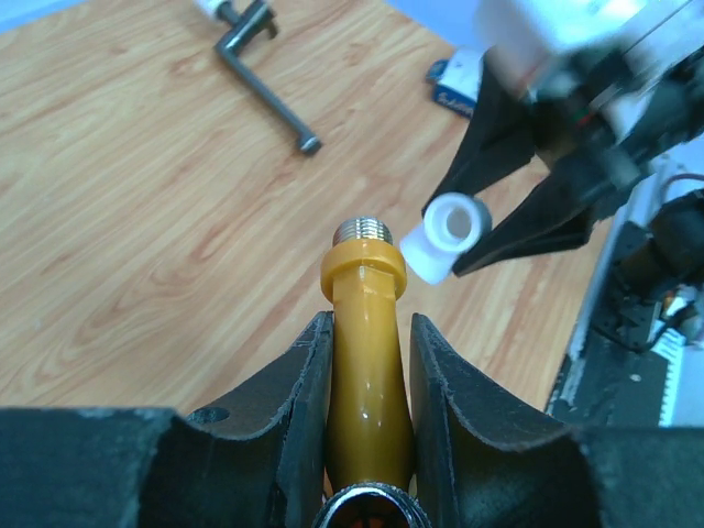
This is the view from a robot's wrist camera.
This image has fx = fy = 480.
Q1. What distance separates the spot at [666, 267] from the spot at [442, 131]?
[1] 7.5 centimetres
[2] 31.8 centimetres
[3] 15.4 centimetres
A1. 2

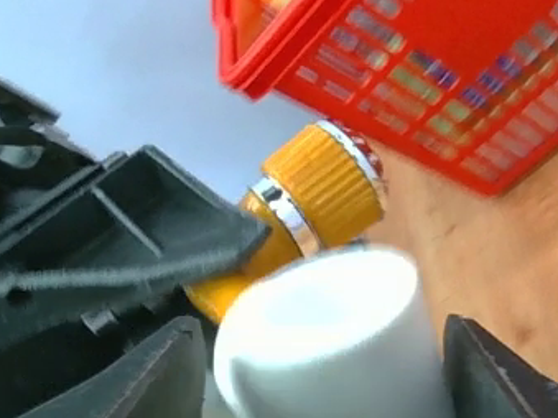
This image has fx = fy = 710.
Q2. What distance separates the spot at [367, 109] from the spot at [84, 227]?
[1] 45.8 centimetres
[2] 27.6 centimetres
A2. 2

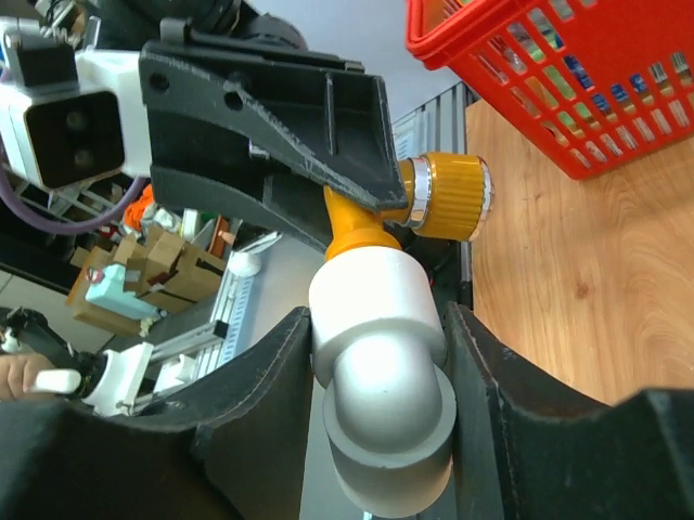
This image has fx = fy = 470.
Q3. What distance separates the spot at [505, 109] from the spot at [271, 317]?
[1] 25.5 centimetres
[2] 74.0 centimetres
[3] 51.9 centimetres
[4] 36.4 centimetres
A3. 3

